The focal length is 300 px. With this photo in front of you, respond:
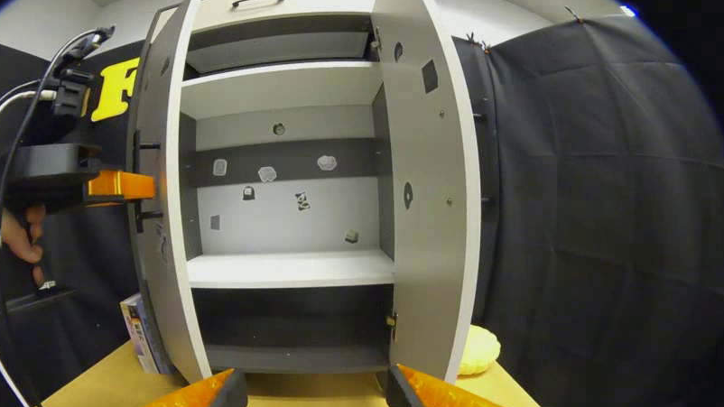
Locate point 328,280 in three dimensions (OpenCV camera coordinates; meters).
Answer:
(-0.058, 0.153, 0.488)

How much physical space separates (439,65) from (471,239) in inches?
7.66

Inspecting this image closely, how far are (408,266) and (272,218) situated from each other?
1.488 ft

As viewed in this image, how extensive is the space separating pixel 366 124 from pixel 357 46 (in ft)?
0.868

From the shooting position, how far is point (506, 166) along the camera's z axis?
3.605ft

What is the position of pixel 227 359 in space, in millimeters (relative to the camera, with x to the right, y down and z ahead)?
(-281, 376, 482)

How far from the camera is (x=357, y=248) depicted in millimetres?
773

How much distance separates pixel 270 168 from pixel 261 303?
0.435 m

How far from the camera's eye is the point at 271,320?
704 millimetres

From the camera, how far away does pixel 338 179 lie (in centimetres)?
76.4

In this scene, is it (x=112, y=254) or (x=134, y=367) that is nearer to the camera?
(x=134, y=367)

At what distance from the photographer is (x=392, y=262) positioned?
1.981ft

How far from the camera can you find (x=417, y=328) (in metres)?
0.356

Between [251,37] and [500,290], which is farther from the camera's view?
[500,290]

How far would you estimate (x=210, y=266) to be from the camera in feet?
1.882

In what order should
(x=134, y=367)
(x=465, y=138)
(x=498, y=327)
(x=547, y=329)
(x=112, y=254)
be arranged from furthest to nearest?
(x=498, y=327) → (x=547, y=329) → (x=112, y=254) → (x=134, y=367) → (x=465, y=138)

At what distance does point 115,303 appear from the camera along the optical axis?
648 millimetres

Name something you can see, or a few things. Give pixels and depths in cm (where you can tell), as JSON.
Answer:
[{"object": "grey shoe cabinet", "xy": [284, 268], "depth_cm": 55.9}, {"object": "drawer", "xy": [258, 3]}]
